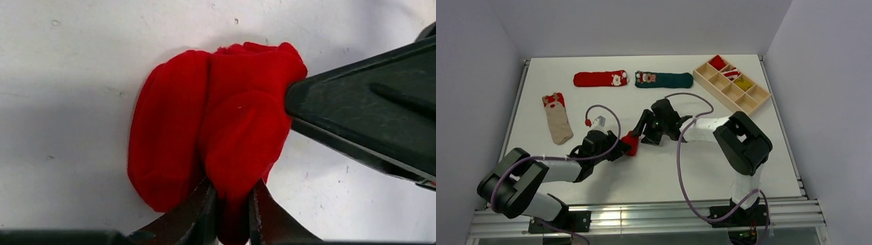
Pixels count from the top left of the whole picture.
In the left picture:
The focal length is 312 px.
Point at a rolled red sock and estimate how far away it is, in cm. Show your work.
Pixel: (210, 133)
Edges: (137, 98), (279, 152)
Size in the image = √((279 − 137)² + (152 − 98)²) = 152 px
Actual size ≈ 6.4 cm
Depth = focal length × actual size ÷ size in the image = 312 × 6.4 ÷ 152 = 13.1 cm
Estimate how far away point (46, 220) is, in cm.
11.5
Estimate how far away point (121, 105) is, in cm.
13.0
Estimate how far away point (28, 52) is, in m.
0.105
